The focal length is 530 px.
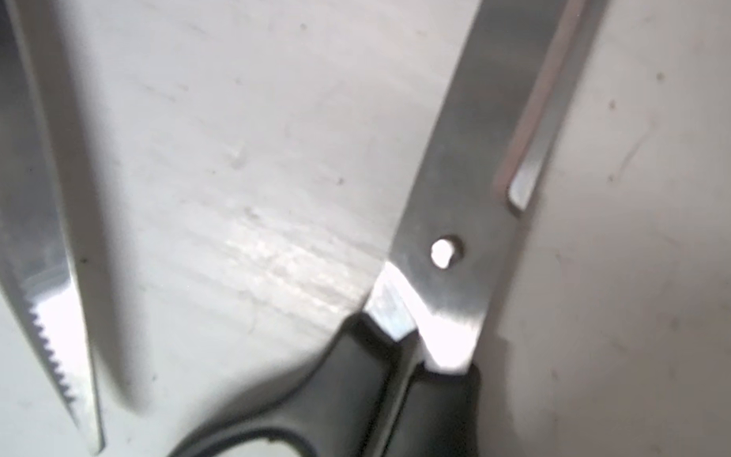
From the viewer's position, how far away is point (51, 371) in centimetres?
9.6

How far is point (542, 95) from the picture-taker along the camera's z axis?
0.069 meters

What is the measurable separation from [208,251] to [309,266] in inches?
0.64

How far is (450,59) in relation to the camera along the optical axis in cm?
7.3

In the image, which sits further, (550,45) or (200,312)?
(200,312)

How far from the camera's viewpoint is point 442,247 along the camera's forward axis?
0.075 meters

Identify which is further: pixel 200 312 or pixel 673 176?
pixel 200 312

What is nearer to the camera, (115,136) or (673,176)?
(673,176)

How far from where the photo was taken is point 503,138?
0.072 m

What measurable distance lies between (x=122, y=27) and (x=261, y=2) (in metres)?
0.021

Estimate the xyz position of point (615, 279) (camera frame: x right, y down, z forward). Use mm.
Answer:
(37, 7, 72)

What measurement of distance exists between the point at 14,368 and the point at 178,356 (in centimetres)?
3.0

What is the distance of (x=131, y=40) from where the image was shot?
85 mm

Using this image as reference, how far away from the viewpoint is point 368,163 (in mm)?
79

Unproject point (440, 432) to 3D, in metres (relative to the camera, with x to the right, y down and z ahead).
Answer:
(0.012, 0.029, 0.079)

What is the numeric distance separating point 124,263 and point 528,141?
6.6 cm

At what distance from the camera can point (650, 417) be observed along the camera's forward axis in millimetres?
74

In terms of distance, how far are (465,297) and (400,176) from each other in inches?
0.74

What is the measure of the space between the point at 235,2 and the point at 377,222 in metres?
0.034

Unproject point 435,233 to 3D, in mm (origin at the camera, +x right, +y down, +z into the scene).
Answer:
(11, 1, 76)

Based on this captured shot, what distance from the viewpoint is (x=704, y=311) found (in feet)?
0.226
